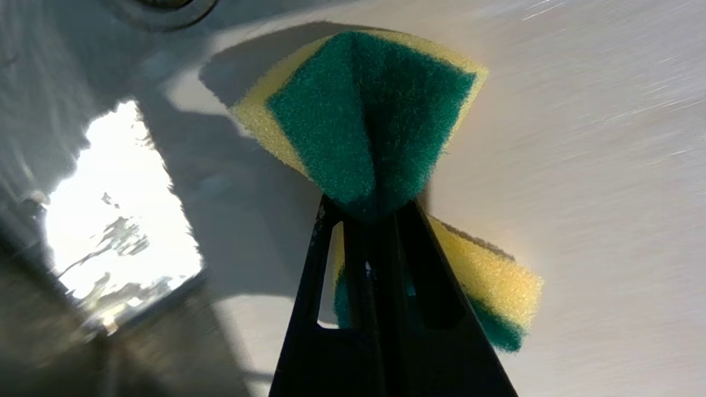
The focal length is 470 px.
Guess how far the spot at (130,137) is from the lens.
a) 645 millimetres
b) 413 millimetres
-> b) 413 millimetres
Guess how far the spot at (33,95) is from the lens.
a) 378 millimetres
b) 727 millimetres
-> a) 378 millimetres
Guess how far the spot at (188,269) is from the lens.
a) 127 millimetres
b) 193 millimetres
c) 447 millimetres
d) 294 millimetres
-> c) 447 millimetres
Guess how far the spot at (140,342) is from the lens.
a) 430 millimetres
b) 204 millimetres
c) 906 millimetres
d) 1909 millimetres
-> a) 430 millimetres
